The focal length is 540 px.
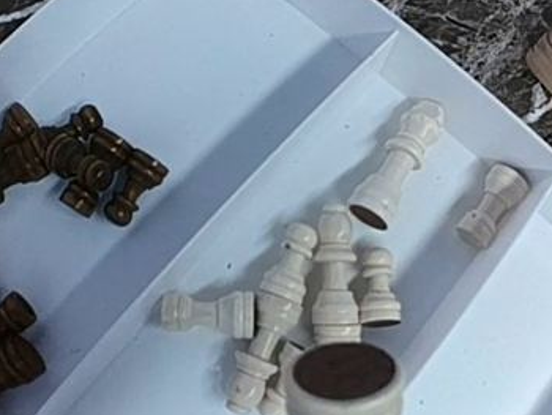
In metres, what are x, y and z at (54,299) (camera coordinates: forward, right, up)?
(0.188, -0.083, -0.034)

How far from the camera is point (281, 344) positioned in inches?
7.19

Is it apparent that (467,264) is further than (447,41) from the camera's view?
No

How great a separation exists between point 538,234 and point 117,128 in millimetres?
175

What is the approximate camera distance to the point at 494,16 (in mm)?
234

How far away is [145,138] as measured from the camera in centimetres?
20.5

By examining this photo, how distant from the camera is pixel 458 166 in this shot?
0.687 feet

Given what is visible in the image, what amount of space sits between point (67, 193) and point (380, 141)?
0.397 feet

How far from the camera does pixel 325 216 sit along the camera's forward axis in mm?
189

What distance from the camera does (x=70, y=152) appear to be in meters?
0.184

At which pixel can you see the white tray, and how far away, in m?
[208,8], 0.220 m

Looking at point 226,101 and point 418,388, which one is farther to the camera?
point 226,101

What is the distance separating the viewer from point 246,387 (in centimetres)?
17.3

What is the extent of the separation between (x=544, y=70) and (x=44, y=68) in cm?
21.7

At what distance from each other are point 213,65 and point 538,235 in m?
0.150

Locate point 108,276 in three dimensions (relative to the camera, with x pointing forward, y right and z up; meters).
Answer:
(0.192, -0.062, -0.025)

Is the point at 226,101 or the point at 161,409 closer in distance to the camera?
the point at 161,409

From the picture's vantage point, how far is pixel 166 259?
195mm
